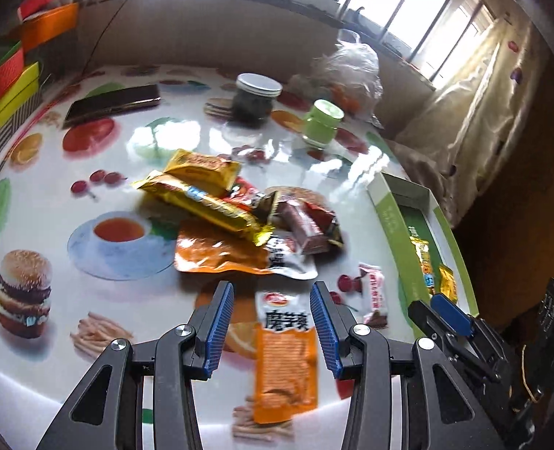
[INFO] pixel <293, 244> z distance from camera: 211 millimeters
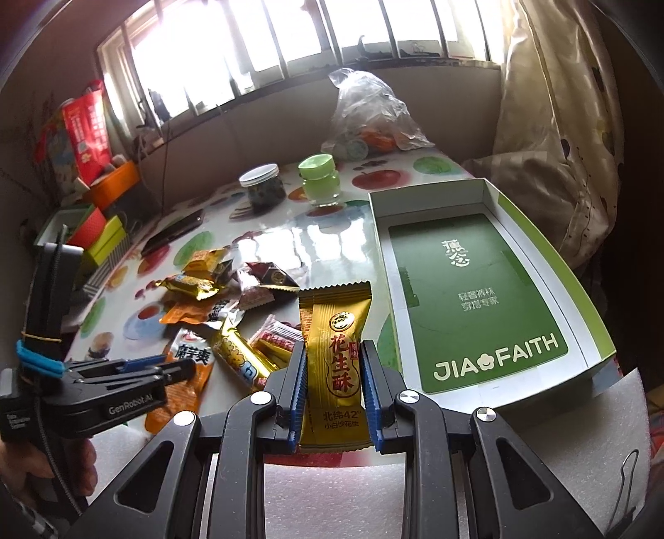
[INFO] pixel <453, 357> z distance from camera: 153 millimeters
